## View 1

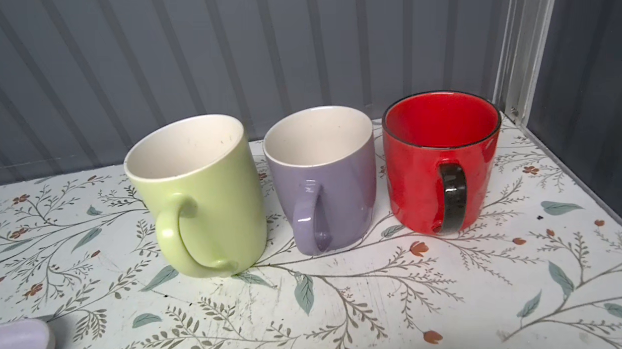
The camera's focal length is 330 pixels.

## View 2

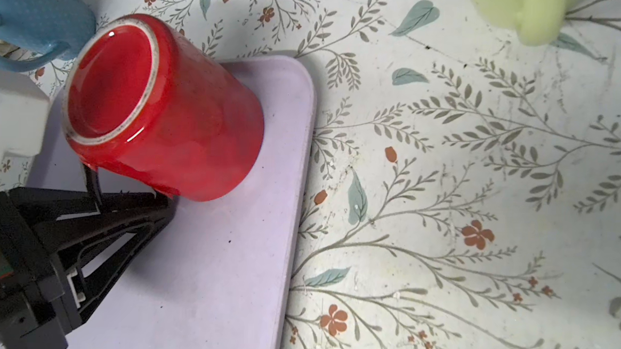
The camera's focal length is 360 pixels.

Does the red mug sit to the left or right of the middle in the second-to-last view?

right

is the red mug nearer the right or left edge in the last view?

left

